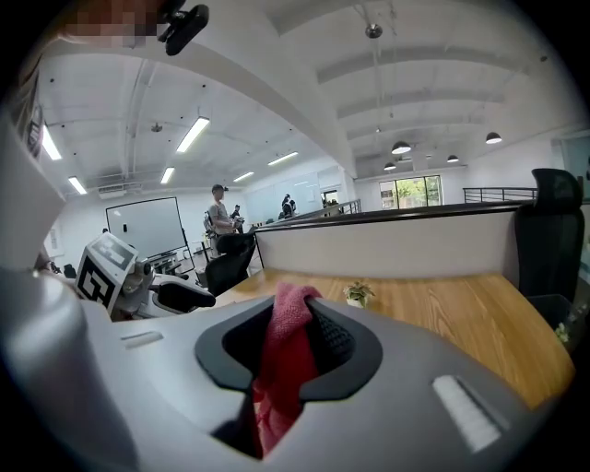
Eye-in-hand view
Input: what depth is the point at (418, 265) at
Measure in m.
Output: 0.43 m
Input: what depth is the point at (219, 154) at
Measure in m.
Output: 4.54 m
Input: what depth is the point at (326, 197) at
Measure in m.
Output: 5.69 m
